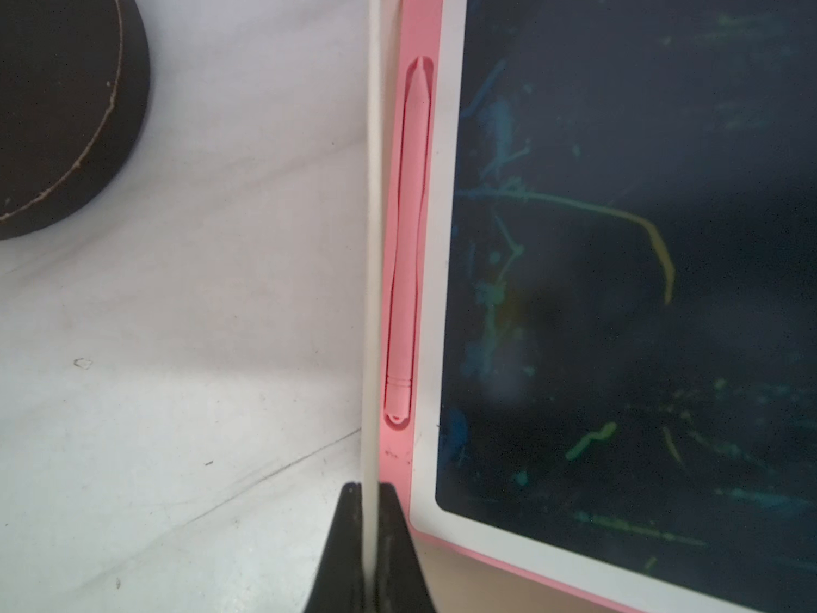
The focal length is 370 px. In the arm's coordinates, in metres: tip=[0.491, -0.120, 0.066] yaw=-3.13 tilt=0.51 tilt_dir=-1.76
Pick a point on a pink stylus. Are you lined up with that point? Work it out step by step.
Pink stylus: at (416, 102)
Where the gripper would land: (348, 435)
Offset right in the picture ≈ 0.019 m
Offset up in the picture ≈ 0.109 m
Picture right, in the arm's axes = (cos(yaw), sin(yaw)) = (cos(-3.13), sin(-3.13)) = (-1.000, -0.012)
Picture up, in the arm's axes = (-sin(yaw), cos(yaw)) = (0.012, -1.000)
Move = offset right × picture right + offset up × picture up = 0.019 × (-1.000, -0.012) + 0.109 × (0.012, -1.000) = (-0.018, -0.109) m
New position = tip + move = (0.491, -0.120) + (-0.018, -0.109) = (0.473, -0.229) m
Length of the move = √((-0.018)² + (-0.109)²) = 0.110 m
Lined up (within 0.02 m)? 0.110 ≥ 0.02, so no
